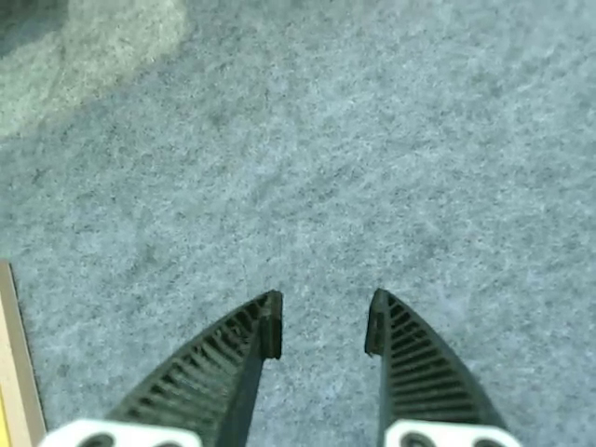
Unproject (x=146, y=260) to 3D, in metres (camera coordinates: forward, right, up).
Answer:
(0.189, -0.073, -0.016)

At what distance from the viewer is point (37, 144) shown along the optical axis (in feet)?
0.741

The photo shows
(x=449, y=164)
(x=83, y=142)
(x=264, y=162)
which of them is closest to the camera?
(x=449, y=164)

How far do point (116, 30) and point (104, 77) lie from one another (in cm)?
3.0

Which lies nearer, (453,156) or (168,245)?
(453,156)

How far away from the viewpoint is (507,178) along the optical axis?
15.9 cm

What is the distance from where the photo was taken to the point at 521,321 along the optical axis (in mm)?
145

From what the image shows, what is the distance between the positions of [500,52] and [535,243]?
8.1 cm

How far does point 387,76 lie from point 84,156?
155 millimetres

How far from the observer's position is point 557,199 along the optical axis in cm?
15.2

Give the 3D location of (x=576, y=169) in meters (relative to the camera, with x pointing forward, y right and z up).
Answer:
(0.153, 0.097, 0.020)

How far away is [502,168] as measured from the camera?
160 millimetres

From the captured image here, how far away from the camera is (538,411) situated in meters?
0.136

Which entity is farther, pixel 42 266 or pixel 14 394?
pixel 42 266

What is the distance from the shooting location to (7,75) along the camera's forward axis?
248 millimetres

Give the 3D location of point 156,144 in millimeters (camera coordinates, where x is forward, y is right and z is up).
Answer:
(205, -74, 38)

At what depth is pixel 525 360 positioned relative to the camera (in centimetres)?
14.1

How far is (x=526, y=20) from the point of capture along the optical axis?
17.4cm

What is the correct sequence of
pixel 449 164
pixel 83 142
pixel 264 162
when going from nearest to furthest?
1. pixel 449 164
2. pixel 264 162
3. pixel 83 142

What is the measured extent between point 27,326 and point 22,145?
9.9 cm

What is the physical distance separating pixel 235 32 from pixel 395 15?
79 millimetres

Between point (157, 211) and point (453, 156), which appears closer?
point (453, 156)

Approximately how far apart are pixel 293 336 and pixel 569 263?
102mm
